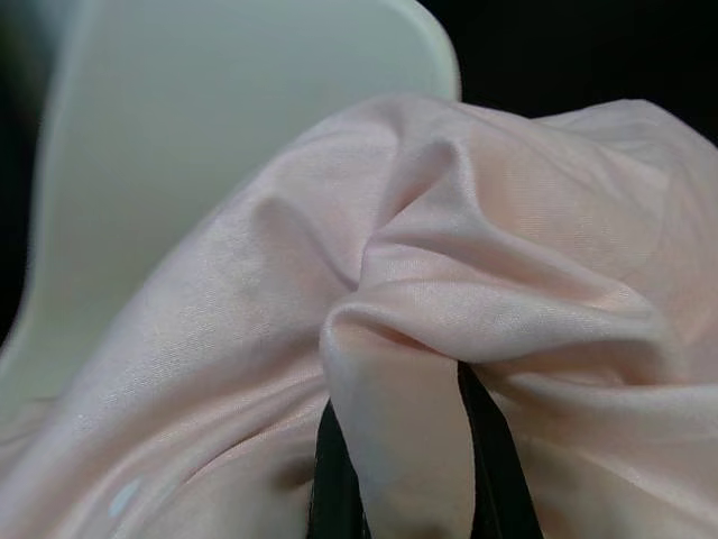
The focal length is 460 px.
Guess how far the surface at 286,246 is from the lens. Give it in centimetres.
The camera is 10.9 cm from the surface at 286,246.
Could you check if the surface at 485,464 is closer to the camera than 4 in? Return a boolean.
True
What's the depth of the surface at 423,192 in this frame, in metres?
Maybe 0.099 m.
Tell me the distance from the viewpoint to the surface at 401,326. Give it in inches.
It's about 2.8 in away.
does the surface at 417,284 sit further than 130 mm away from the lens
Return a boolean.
False
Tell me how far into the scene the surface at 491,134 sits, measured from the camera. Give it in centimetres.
Estimated at 9.8 cm.
